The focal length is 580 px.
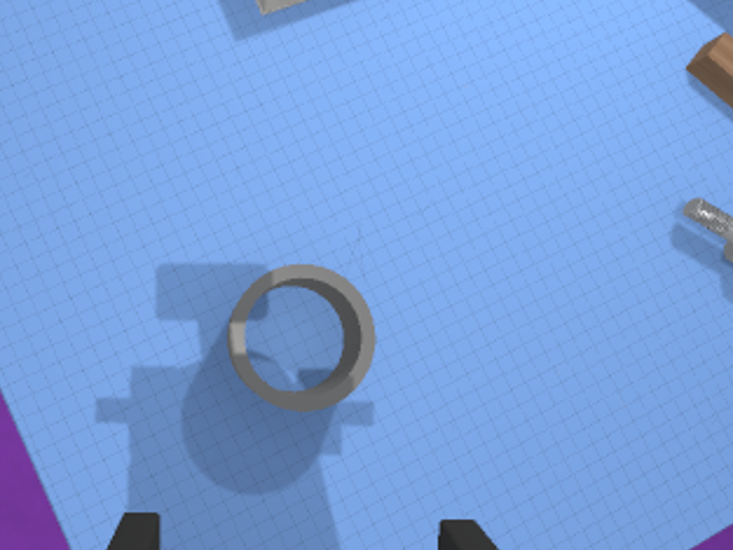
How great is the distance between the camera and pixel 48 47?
38.8cm

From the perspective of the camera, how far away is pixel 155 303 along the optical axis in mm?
387

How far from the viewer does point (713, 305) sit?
51.2 centimetres

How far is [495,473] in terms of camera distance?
1.451 feet

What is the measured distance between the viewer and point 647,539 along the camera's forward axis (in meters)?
0.469

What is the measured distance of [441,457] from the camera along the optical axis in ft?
1.419

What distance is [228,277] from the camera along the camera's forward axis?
40.5 centimetres
